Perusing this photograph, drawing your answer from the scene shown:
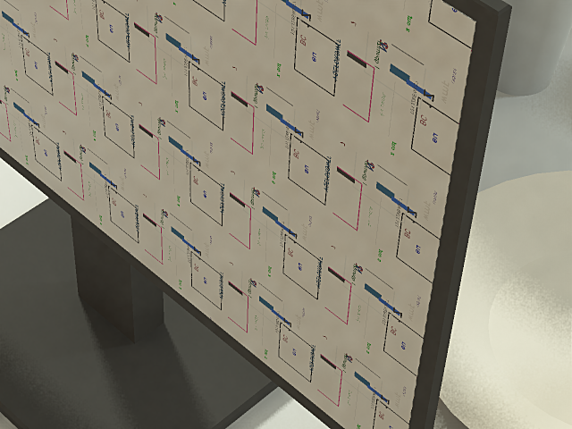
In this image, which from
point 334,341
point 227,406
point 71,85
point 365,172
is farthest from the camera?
point 227,406

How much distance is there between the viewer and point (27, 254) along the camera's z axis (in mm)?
1006

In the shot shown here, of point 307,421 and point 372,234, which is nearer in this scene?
point 372,234

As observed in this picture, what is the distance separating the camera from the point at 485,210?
1035 mm

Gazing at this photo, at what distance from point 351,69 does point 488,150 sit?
49.2 cm

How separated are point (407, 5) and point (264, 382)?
0.409m

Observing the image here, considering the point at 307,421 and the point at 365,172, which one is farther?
the point at 307,421

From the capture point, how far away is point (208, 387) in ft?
3.073

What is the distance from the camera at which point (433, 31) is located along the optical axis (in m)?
0.577

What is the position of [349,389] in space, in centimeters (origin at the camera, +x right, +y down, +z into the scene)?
(3.2, 8.8, 76.7)

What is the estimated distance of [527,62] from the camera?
1.116 m

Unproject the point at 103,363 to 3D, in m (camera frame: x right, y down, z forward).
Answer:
(-0.114, 0.093, 0.946)

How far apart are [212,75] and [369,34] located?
12.2 cm

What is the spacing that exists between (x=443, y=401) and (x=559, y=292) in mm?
138

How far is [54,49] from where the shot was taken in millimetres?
808

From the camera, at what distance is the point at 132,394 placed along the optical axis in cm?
93.1

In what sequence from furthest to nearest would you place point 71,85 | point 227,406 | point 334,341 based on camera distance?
point 227,406 → point 71,85 → point 334,341

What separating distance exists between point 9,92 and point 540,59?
0.424 metres

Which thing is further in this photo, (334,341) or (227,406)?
(227,406)

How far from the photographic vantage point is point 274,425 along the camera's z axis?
93.1 centimetres

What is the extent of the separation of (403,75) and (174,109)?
177 millimetres

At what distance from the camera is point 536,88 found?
114.3 centimetres

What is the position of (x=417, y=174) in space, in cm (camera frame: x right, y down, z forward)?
(5.5, -1.7, 63.2)
